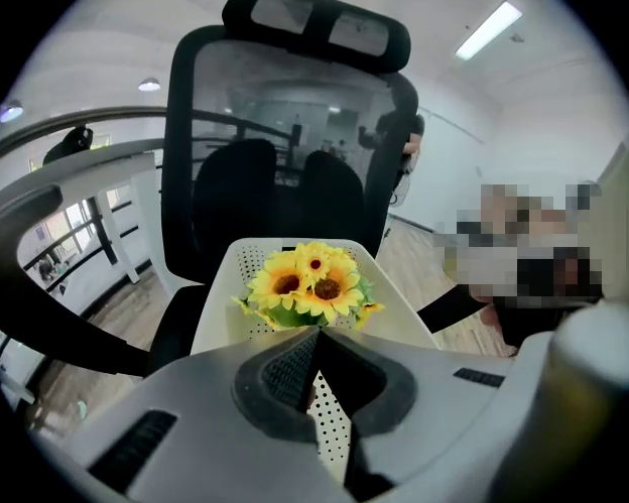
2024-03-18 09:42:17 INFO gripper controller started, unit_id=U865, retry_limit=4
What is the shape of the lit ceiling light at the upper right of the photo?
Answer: A long, narrow rectangle
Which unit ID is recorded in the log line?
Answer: U865
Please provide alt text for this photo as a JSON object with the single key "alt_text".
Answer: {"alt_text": "Wide-angle view from above a gripper of yellow artificial-looking sunflowers in a pale perforated basket on a black mesh office chair."}
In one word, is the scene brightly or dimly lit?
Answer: Brightly
I need the actual distance from the flowers @ column 307, row 284 to the black office chair @ column 285, row 147, not the on-screen one. Measure in millimetres. A rough figure will do. Number only.
Answer: 225
